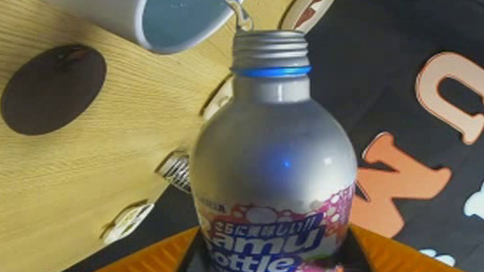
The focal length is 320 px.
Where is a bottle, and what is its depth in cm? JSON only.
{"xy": [272, 183], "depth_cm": 10.3}
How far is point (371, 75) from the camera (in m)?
0.805
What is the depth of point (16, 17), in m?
0.132
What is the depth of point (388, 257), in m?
0.106
